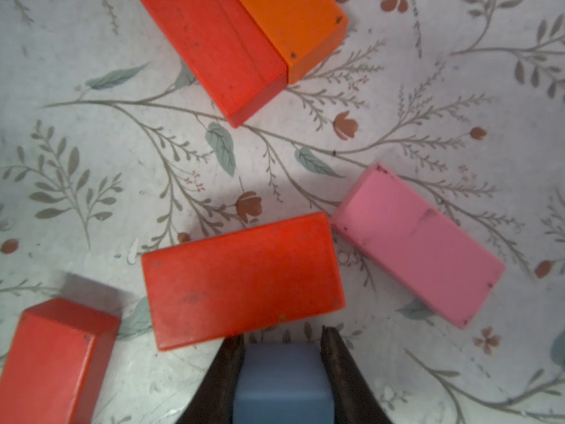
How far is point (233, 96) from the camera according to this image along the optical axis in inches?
3.55

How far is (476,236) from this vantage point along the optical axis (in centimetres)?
10.3

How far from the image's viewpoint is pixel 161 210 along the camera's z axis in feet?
0.338

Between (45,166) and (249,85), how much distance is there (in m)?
0.096

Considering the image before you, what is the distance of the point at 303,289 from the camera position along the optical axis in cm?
7.4

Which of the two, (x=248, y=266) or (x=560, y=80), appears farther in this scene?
(x=560, y=80)

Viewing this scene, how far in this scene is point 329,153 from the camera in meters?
0.103

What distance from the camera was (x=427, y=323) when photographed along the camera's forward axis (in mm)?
102

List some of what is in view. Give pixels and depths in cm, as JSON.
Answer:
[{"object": "blue building block", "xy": [283, 380], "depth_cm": 7.5}, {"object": "red brick", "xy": [244, 280], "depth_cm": 7.3}]

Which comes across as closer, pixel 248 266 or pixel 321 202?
pixel 248 266

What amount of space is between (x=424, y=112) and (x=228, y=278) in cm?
10.4

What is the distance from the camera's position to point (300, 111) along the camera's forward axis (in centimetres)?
10.4

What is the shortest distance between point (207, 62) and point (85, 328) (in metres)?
0.104

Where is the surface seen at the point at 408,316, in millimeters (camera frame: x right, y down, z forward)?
(54, 42, 102)

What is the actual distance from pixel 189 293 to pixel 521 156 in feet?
0.476

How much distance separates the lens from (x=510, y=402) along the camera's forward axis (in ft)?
0.333

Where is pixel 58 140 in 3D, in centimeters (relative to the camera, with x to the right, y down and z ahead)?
(-9.8, -2.9, 10.4)

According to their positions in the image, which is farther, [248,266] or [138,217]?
[138,217]
